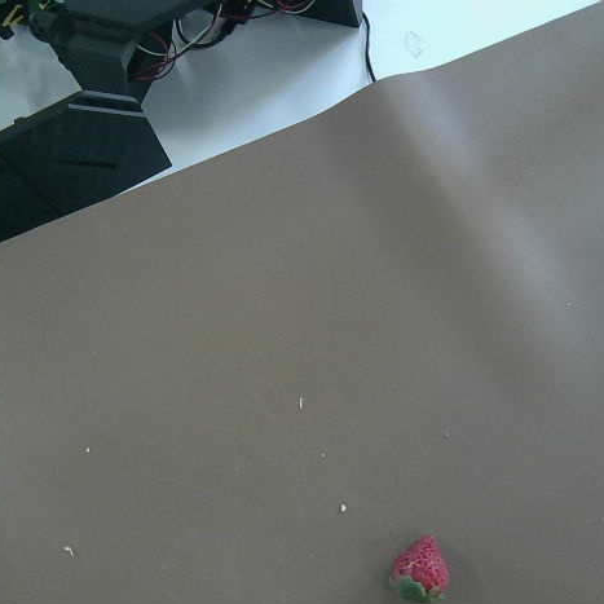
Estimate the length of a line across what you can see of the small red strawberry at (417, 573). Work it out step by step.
Real size ~ 3.3 cm
Edges: (390, 584), (444, 563)
Apparent size = sqrt((444 - 390)**2 + (584 - 563)**2) = 58 px
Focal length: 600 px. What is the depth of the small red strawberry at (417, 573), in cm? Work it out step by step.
Distance = focal length * real size / apparent size = 600 * 3.3 / 58 = 34.1 cm
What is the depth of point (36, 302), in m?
0.437
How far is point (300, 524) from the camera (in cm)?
37.5
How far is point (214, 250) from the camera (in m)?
0.436
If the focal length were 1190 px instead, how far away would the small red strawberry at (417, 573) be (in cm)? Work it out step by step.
Distance = focal length * real size / apparent size = 1190 * 3.3 / 58 = 67.7 cm
